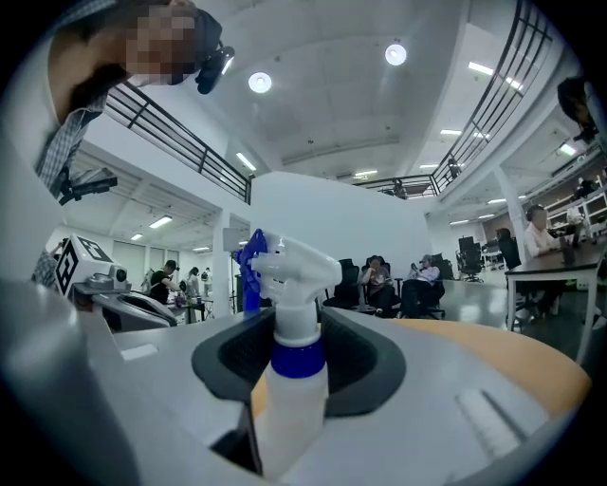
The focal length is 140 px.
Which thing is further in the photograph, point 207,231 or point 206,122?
point 207,231

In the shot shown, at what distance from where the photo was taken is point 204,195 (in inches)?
74.46

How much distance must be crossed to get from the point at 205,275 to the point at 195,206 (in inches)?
141.61

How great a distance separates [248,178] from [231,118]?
61.16 inches

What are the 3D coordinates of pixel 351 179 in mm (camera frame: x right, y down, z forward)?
(1784, -2318, 5044)

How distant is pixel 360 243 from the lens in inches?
87.70

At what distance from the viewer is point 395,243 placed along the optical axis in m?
2.099

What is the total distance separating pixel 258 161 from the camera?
397.2cm

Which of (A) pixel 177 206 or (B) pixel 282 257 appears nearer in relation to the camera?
(B) pixel 282 257

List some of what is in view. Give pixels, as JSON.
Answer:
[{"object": "bottle", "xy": [292, 380]}]

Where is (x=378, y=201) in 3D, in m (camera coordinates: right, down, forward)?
(1.312, -0.692, 2.309)

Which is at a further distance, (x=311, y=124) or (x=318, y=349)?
(x=311, y=124)

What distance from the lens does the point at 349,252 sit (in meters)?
2.238

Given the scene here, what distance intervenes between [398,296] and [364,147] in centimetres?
446.3

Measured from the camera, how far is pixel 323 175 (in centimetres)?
516.4

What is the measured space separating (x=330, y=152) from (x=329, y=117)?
1226 mm

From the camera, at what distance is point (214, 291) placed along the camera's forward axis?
200.2cm

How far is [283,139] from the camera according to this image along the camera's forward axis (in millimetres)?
3668
